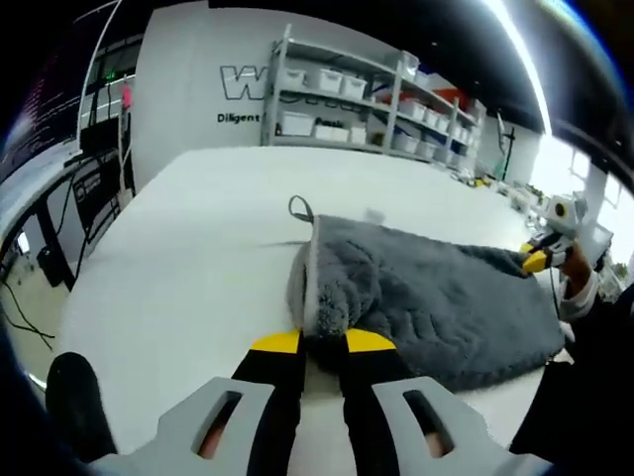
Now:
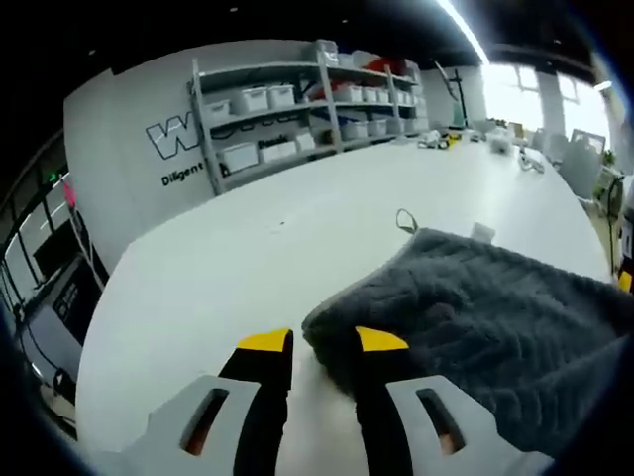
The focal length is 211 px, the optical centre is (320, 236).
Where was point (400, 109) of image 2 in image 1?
[453, 142]
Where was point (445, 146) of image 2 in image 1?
[472, 185]
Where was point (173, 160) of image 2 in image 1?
[235, 103]
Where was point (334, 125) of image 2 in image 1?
[388, 131]
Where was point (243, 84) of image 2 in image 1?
[323, 63]
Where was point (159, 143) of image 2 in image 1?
[228, 83]
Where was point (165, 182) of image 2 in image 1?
[220, 119]
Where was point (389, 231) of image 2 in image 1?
[397, 204]
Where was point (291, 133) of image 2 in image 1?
[348, 122]
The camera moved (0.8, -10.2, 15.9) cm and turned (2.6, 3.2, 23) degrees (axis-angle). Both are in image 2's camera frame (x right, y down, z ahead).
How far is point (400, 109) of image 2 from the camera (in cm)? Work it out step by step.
Match in image 1: (453, 142)
Lens distortion: too large to triangulate
Estimated depth ≈ 392.6 cm
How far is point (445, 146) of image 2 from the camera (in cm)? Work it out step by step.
Match in image 1: (472, 185)
Lens distortion: too large to triangulate
Estimated depth ≈ 88.4 cm
